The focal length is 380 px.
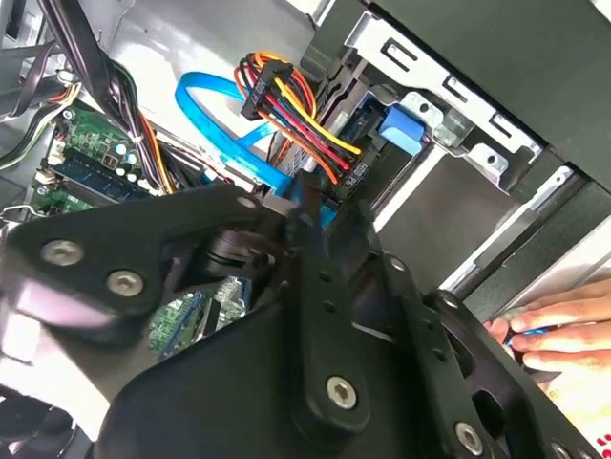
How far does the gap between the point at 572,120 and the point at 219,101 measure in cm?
23.3

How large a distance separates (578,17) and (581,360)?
33.0 cm

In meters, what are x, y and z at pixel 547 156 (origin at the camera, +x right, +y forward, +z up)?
(0.089, 0.136, 0.026)

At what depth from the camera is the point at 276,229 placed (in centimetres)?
11.0

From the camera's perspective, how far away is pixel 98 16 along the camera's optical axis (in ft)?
0.755

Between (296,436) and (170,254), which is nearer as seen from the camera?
(296,436)

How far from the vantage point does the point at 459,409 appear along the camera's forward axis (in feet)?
0.228

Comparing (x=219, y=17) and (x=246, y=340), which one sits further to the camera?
(x=219, y=17)

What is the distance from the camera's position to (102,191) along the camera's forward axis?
0.281 meters

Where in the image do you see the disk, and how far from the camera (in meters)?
(368, 134), 0.152 meters

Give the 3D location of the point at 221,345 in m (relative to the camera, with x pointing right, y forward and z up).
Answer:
(-0.015, 0.069, -0.021)

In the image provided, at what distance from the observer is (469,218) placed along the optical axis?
195 millimetres

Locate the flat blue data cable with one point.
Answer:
(209, 126)

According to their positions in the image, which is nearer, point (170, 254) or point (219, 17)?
point (170, 254)

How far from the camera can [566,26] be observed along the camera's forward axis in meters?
0.114

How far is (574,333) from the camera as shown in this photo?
1.102 ft

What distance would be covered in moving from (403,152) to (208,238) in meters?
0.092

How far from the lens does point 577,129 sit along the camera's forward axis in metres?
0.128

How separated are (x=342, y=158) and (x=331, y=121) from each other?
19 mm
